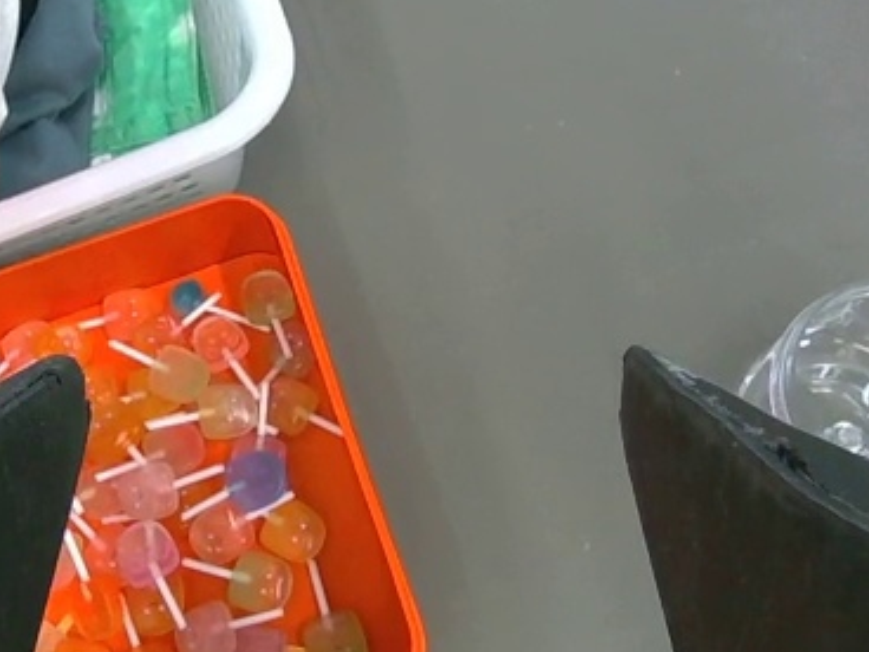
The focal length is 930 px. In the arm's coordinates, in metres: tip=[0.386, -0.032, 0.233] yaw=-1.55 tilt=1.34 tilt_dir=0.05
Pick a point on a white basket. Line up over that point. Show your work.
White basket: at (128, 183)
Where the gripper would land: (417, 566)
Gap right in the picture ≈ -0.081 m
Gap up in the picture ≈ 0.101 m
Picture right, in the arm's axes = (cos(yaw), sin(yaw)) = (cos(-1.55), sin(-1.55)) = (0.021, -1.000)
Picture up, in the arm's axes = (-sin(yaw), cos(yaw)) = (1.000, 0.021)
Move = gap right * picture right + gap up * picture up = -0.081 * (0.021, -1.000) + 0.101 * (1.000, 0.021) = (0.099, 0.083) m
Goal = tip + move = (0.386, -0.032) + (0.099, 0.083) = (0.485, 0.051) m
Length of the move = sqrt(0.099^2 + 0.083^2) = 0.129 m
Lined up before moving (within 0.02 m)? 0.129 >= 0.02, so no
